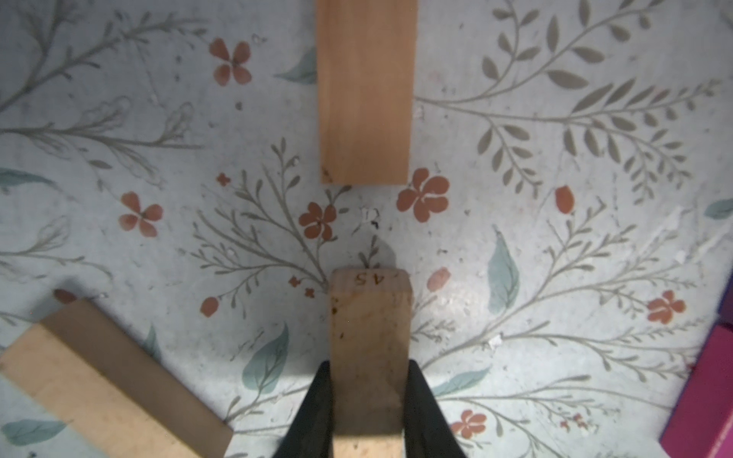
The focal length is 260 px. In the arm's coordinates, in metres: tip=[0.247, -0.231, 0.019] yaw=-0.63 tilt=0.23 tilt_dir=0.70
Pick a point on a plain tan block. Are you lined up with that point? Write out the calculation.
Plain tan block: at (371, 318)
Where the gripper would land: (366, 373)
Error right in the picture ≈ 0.001 m
Error up in the picture ≈ 0.029 m
Picture right, in the arm's axes = (cos(yaw), sin(yaw)) = (cos(-0.63), sin(-0.63)) = (0.808, -0.589)
Picture up, in the arm's axes = (-sin(yaw), cos(yaw)) = (0.589, 0.808)
Move = error right * picture right + error up * picture up = 0.001 * (0.808, -0.589) + 0.029 * (0.589, 0.808) = (0.018, 0.023) m
Goal = tip + move = (0.247, -0.231) + (0.018, 0.023) = (0.265, -0.208) m
Length of the move = sqrt(0.018^2 + 0.023^2) = 0.029 m
Lined up (within 0.02 m)? 0.029 >= 0.02, so no
